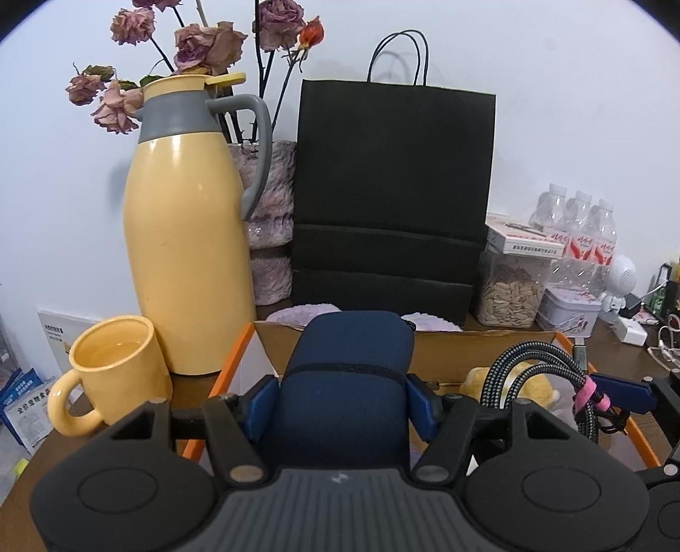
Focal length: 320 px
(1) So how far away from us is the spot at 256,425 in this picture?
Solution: 105 mm
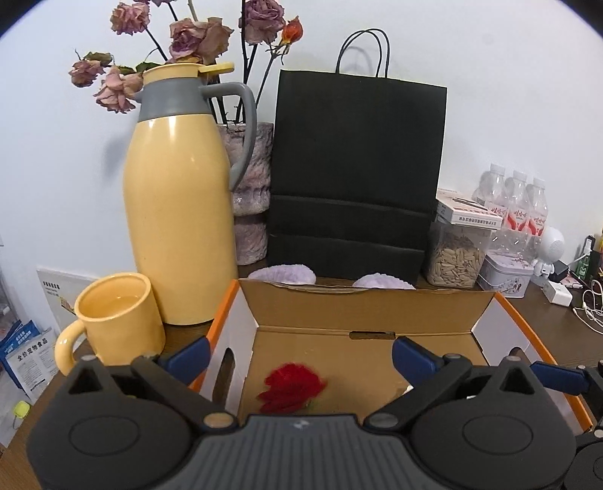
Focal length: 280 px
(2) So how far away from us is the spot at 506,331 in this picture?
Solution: 262 mm
